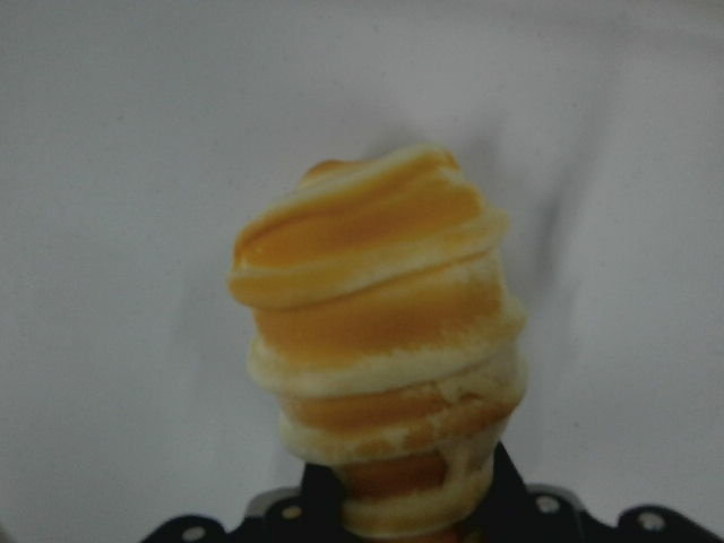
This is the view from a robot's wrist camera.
Estimate depth: the spot at (525, 84). (in millimetres) A rough figure will do.
About 127 millimeters.
The spot at (361, 160) — depth in millimetres? A rough figure will do.
About 136 millimeters.
Depth estimate for the spot at (3, 249), please. (in millimetres) A rough figure will do.
About 155 millimeters.
what depth is the spot at (643, 290) at
(in millimetres) A rough figure will do.
About 137 millimeters.
closer one? the spot at (167, 505) / the spot at (351, 79)
The spot at (351, 79).
The spot at (361, 160) is how far from the spot at (525, 84) in millimetres? A rough figure will do.
About 44 millimeters.
How far is it from the spot at (351, 79) over to the spot at (481, 352) in millimetres? A rough figure will do.
About 74 millimeters.
The spot at (481, 352) — depth in millimetres? A rough figure will do.
About 106 millimeters.
